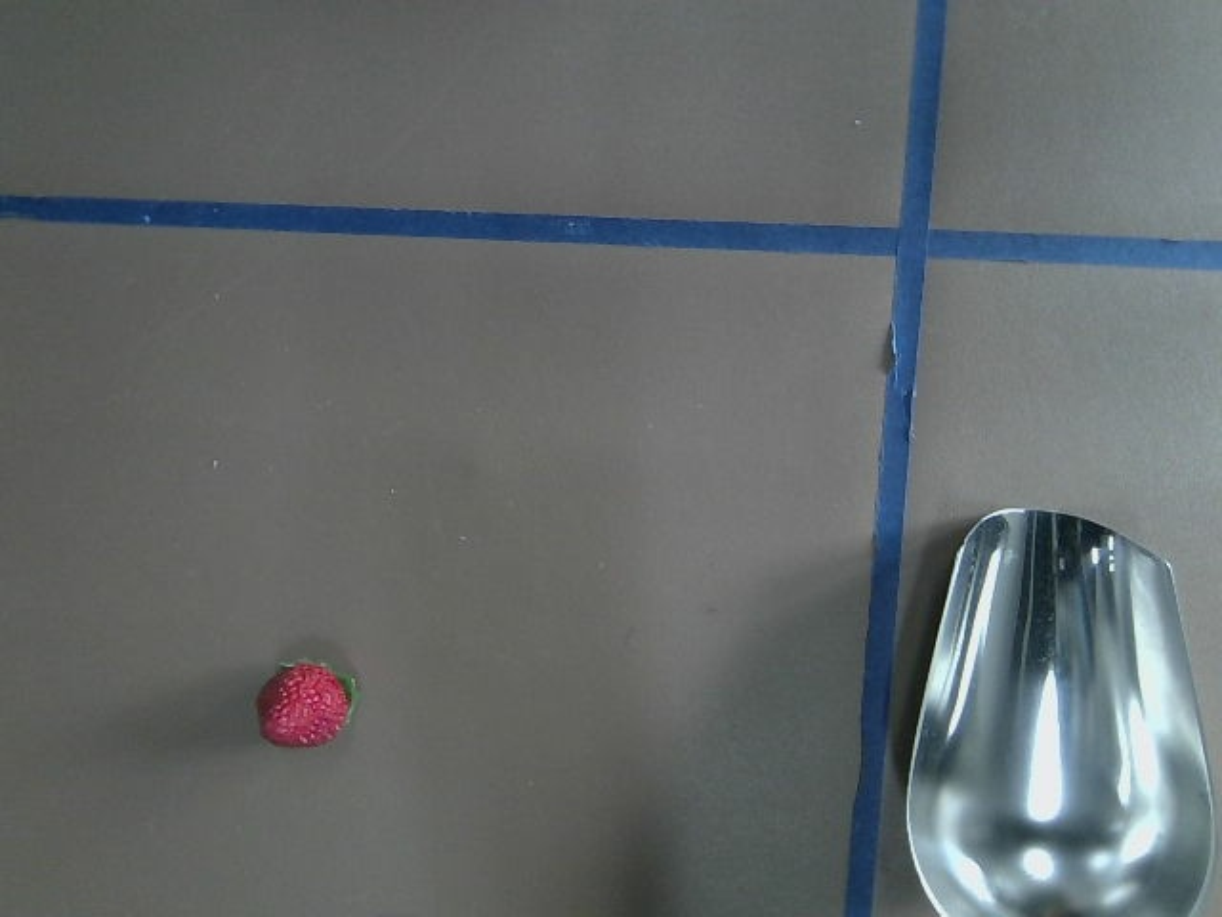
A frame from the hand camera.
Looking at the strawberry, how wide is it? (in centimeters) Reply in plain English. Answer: Around 3.5 centimeters, I'd say.
